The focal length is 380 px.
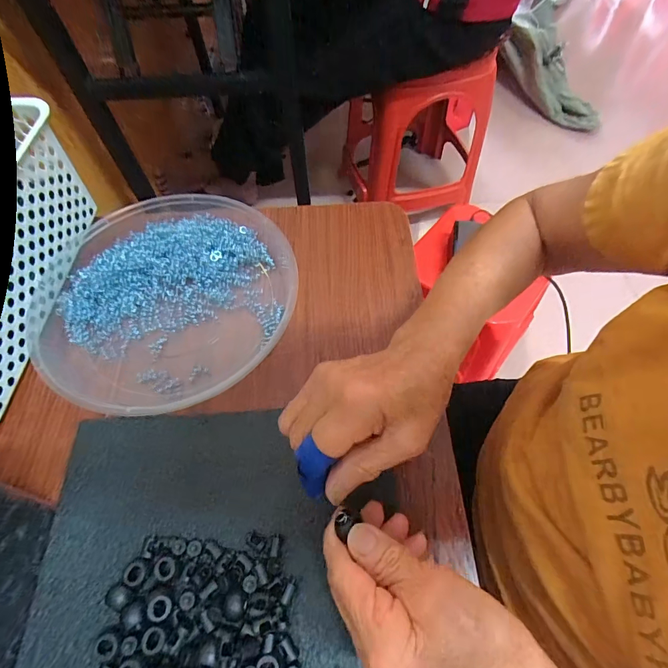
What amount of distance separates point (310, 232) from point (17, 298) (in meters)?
0.27

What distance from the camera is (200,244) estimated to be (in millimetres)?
382

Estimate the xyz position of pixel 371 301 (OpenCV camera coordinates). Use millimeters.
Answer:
(37, -32, 375)

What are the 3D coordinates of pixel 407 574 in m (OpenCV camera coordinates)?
(0.039, 0.126, 0.199)

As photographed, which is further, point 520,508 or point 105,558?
point 520,508

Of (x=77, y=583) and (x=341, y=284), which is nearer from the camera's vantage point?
(x=77, y=583)

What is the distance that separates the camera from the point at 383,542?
0.22 m

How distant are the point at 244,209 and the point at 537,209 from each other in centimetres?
27.6

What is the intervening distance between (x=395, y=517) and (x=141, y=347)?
10.27 inches

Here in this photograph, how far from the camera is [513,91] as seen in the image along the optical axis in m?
1.40

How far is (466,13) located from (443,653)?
891mm

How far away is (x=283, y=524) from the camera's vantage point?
267 millimetres

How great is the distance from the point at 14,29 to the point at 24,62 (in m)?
0.05

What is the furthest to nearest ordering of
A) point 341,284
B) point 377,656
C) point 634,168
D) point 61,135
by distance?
point 61,135
point 341,284
point 634,168
point 377,656

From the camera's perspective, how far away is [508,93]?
1386 mm

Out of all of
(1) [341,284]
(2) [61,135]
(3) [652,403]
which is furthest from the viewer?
(2) [61,135]

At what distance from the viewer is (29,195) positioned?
334 millimetres

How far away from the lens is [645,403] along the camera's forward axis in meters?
0.22

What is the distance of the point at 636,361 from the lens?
0.736 feet

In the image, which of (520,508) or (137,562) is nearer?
(137,562)

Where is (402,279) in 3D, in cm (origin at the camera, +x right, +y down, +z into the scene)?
(7.0, -5.6, 38.7)

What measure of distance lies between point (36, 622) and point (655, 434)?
395 mm

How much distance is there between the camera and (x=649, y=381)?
216 millimetres
